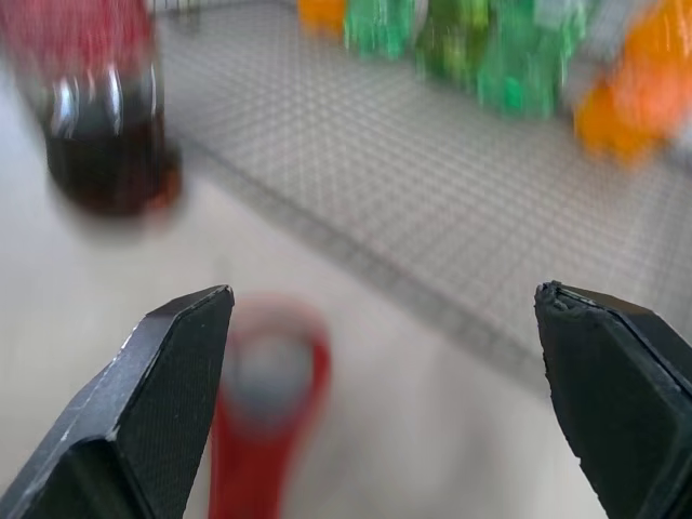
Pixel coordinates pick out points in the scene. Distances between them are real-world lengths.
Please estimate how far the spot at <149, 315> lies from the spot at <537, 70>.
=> approx. 33.9cm
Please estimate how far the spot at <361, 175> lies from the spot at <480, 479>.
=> approx. 17.2cm
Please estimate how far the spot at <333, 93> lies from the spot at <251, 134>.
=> approx. 9.2cm
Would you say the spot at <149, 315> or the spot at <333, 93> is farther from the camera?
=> the spot at <333, 93>
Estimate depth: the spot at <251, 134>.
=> approx. 27.0cm
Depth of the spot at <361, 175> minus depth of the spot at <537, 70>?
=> approx. -6.4cm
